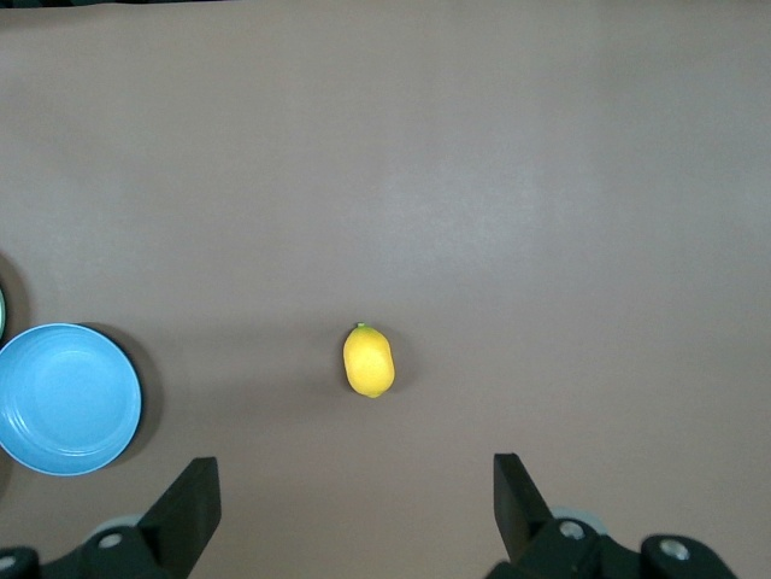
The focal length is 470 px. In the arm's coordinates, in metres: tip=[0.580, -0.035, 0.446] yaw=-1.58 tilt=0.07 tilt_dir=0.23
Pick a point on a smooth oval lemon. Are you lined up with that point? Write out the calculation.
Smooth oval lemon: pixel (370, 373)
Spot straight below the gripper: (382, 321)
Offset right in the image ≈ -0.014 m
Offset up in the image ≈ -0.055 m
Image right, in the arm's axes = (cos(yaw), sin(yaw)) = (cos(-1.58), sin(-1.58)) = (-0.009, -1.000)
Image up, in the arm's axes = (-sin(yaw), cos(yaw)) = (1.000, -0.009)
Move = offset right × image right + offset up × image up = -0.014 × (-0.009, -1.000) + (-0.055) × (1.000, -0.009) = (-0.055, 0.014) m
New position = tip + move = (0.580, -0.035) + (-0.055, 0.014) = (0.525, -0.021) m
Distance to move = √((-0.055)² + 0.014²) = 0.057 m
Lined up (within 0.02 m)? 0.057 ≥ 0.02, so no
